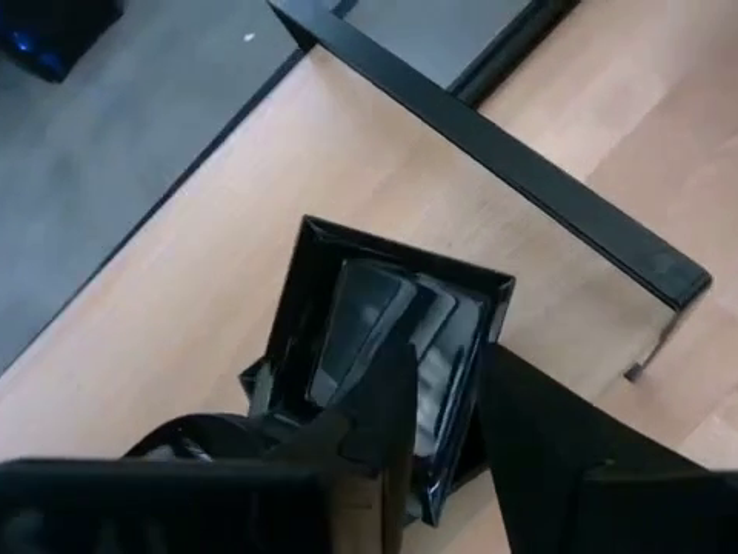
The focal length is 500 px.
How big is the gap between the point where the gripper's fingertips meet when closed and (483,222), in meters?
0.08

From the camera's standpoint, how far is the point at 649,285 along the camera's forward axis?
118mm

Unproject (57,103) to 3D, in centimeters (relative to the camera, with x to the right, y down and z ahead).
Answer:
(-132.5, -73.8, 220.6)

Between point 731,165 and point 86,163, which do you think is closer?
point 731,165

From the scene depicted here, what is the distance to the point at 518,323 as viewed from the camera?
0.16 m

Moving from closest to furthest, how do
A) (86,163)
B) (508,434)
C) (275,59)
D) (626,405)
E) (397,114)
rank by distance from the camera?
(508,434) → (397,114) → (626,405) → (275,59) → (86,163)

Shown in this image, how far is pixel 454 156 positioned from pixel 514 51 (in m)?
0.23

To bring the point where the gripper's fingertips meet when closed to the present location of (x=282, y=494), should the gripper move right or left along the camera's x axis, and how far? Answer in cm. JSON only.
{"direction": "left", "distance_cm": 2.3}

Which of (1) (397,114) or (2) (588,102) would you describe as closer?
(1) (397,114)

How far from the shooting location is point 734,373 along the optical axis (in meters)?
0.25

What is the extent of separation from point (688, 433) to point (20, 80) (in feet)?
9.69

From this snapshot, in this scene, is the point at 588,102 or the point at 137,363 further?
the point at 588,102

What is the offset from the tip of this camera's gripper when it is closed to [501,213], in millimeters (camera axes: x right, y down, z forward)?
(30, -43, 64)

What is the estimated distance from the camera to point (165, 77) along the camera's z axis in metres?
1.96

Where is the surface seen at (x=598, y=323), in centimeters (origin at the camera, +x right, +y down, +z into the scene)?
(7.0, 1.4, 14.8)

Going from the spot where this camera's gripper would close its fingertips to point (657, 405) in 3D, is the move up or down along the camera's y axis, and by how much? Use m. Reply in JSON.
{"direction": "down", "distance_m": 0.050}

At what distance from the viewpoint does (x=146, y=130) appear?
1897mm

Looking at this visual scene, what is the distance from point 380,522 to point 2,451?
25.9 centimetres

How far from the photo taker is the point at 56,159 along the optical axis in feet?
6.80

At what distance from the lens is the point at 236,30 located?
6.189 ft

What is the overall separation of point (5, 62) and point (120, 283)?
2.99 meters

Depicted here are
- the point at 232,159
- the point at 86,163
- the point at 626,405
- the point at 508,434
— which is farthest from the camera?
the point at 86,163

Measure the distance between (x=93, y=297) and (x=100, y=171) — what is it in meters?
1.94

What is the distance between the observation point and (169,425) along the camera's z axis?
160 millimetres

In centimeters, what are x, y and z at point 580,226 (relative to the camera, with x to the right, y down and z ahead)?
(5.6, -1.3, 12.9)

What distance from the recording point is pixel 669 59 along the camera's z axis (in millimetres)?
321

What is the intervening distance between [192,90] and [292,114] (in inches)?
72.85
